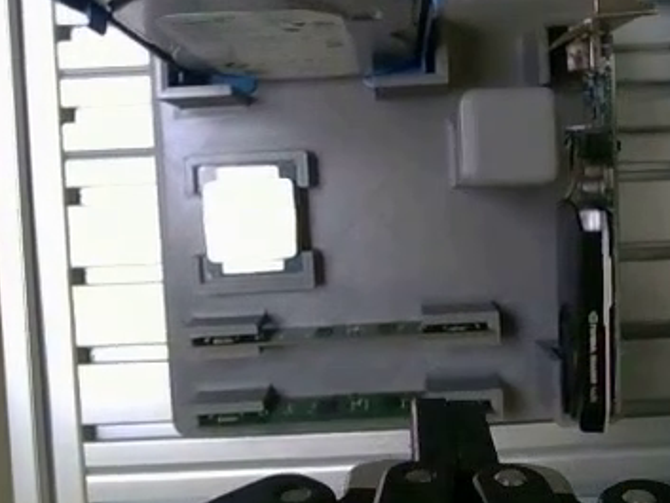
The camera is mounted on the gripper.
<question>How far into the scene is the grey tray at (391, 228), counting from the camera? Tell me briefly.</question>
<answer>Roughly 35.7 centimeters.</answer>
<question>For the square chip at (251, 217) and the upright green expansion card at (598, 101), which is farther from the camera? Tell me briefly.</question>
<answer>The square chip, by depth.</answer>
<question>When you look at this picture and think about how far things are from the camera, which would you say is nearer, point (557, 44) or point (74, 278)? Answer in a sentence.</question>
<answer>Point (557, 44) is the nearer one.</answer>
<question>From this vantage point, how far off is the ram at (335, 409)? Answer in a sentence.</question>
<answer>It's 35.9 centimeters away.</answer>
<question>How much distance separates the camera from point (403, 221)? Answer in a sentence.</question>
<answer>The depth is 35.7 centimeters.</answer>
<question>How far do you reckon the ram at (335, 409) is from point (446, 114)? Tell me briefly.</question>
<answer>About 15.0 centimeters apart.</answer>
<question>How far from the camera would you say point (293, 74) is? Tell me briefly.</question>
<answer>Roughly 33.7 centimeters from the viewpoint.</answer>
<question>please estimate depth for point (446, 114)
Tell me briefly.</question>
<answer>Roughly 35.1 centimeters from the viewpoint.</answer>
